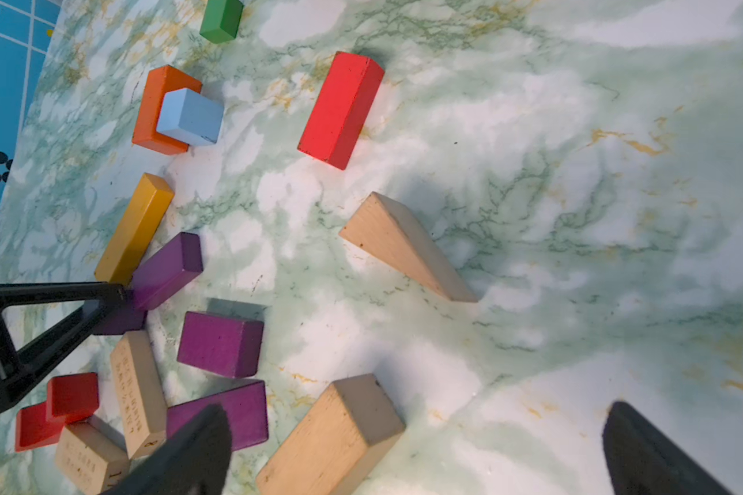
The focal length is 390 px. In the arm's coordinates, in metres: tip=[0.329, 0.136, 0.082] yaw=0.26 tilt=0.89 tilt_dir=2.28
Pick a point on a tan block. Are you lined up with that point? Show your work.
Tan block: at (351, 426)
Where the gripper would land if it went straight down: (493, 391)
Gap right in the image ≈ -0.049 m
Gap up in the image ≈ -0.013 m
Image right, in the arm's axes = (cos(yaw), sin(yaw)) = (cos(0.26), sin(0.26)) = (0.966, 0.257)
Image up, in the arm's axes = (-sin(yaw), cos(yaw)) = (-0.257, 0.966)
Move = gap right × image right + gap up × image up = -0.049 × (0.966, 0.257) + (-0.013) × (-0.257, 0.966) = (-0.044, -0.025) m
Goal = tip + move = (0.329, 0.136) + (-0.044, -0.025) = (0.285, 0.111) m
Length of the move = √((-0.044)² + (-0.025)²) = 0.051 m
Lined up (within 0.02 m)? 0.051 ≥ 0.02, so no
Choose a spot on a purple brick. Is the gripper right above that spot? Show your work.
Purple brick: at (171, 268)
Where the gripper would land if it went straight down: (493, 391)
Gap right in the image ≈ -0.218 m
Gap up in the image ≈ 0.060 m
Image right, in the arm's axes = (cos(yaw), sin(yaw)) = (cos(0.26), sin(0.26)) = (0.966, 0.257)
Image up, in the arm's axes = (-sin(yaw), cos(yaw)) = (-0.257, 0.966)
Move = gap right × image right + gap up × image up = -0.218 × (0.966, 0.257) + 0.060 × (-0.257, 0.966) = (-0.226, 0.002) m
Goal = tip + move = (0.329, 0.136) + (-0.226, 0.002) = (0.103, 0.138) m
Length of the move = √((-0.226)² + 0.002²) = 0.226 m
Lined up (within 0.02 m)? 0.226 ≥ 0.02, so no
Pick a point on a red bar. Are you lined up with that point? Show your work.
Red bar: at (355, 76)
Where the gripper would land if it went straight down: (493, 391)
Gap right in the image ≈ -0.063 m
Gap up in the image ≈ 0.148 m
Image right, in the arm's axes = (cos(yaw), sin(yaw)) = (cos(0.26), sin(0.26)) = (0.966, 0.257)
Image up, in the arm's axes = (-sin(yaw), cos(yaw)) = (-0.257, 0.966)
Move = gap right × image right + gap up × image up = -0.063 × (0.966, 0.257) + 0.148 × (-0.257, 0.966) = (-0.099, 0.127) m
Goal = tip + move = (0.329, 0.136) + (-0.099, 0.127) = (0.230, 0.263) m
Length of the move = √((-0.099)² + 0.127²) = 0.161 m
Lined up (within 0.02 m)? 0.161 ≥ 0.02, so no
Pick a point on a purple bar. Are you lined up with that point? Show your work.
Purple bar: at (221, 343)
Where the gripper would land if it went straight down: (493, 391)
Gap right in the image ≈ -0.153 m
Gap up in the image ≈ 0.015 m
Image right, in the arm's axes = (cos(yaw), sin(yaw)) = (cos(0.26), sin(0.26)) = (0.966, 0.257)
Image up, in the arm's axes = (-sin(yaw), cos(yaw)) = (-0.257, 0.966)
Move = gap right × image right + gap up × image up = -0.153 × (0.966, 0.257) + 0.015 × (-0.257, 0.966) = (-0.152, -0.025) m
Goal = tip + move = (0.329, 0.136) + (-0.152, -0.025) = (0.177, 0.111) m
Length of the move = √((-0.152)² + (-0.025)²) = 0.154 m
Lined up (within 0.02 m)? 0.154 ≥ 0.02, so no
